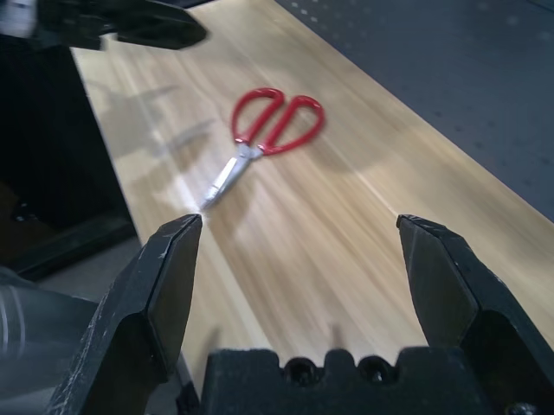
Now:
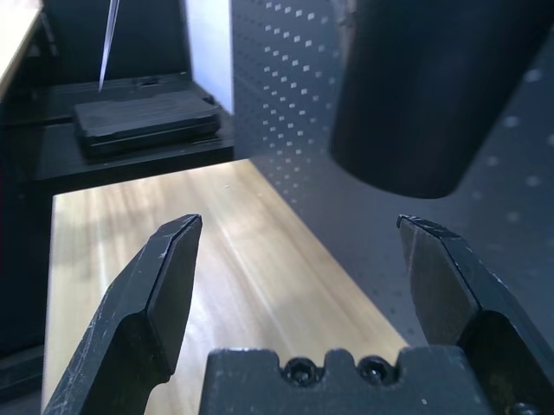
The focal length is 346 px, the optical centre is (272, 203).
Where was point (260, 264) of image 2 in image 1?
[288, 81]
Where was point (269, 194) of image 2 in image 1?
[287, 18]
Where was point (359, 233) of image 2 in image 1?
[387, 26]
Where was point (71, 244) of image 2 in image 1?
[106, 83]
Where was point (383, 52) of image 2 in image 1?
out of view
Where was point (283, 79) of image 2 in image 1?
out of view
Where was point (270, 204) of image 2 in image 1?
[290, 28]
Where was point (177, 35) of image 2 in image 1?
out of view
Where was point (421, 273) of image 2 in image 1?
on the gripper
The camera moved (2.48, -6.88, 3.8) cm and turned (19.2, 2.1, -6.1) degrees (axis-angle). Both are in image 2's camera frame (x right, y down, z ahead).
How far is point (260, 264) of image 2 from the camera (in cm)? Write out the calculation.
Same point in image 1: (288, 81)
Lens distortion: small
Without the rotation = (288, 81) rotated by (-19.2, -2.1, 6.1) degrees = (281, 203)
Shift in y = 203 - 264 = -61 px
Pixels from centre = 203 - 203 = 0 px
Depth = (focal length * move down - pixels from centre * move ahead) / shift = (346 * (-6.88) - 0 * 3.8) / (-61) = (-2380.48 - 0) / (-61) = -2380.48 / (-61) = 39.0 cm
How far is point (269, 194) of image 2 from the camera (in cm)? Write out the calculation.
Same point in image 1: (287, 18)
Lens distortion: small
Without the rotation = (287, 18) rotated by (-19.2, -2.1, 6.1) degrees = (285, 150)
Shift in y = 150 - 194 = -44 px
Pixels from centre = 150 - 203 = -53 px
Depth = (focal length * move down - pixels from centre * move ahead) / shift = (346 * (-6.88) - (-53) * 3.8) / (-44) = (-2380.48 - (-201.4)) / (-44) = -2179.08 / (-44) = 49.5 cm
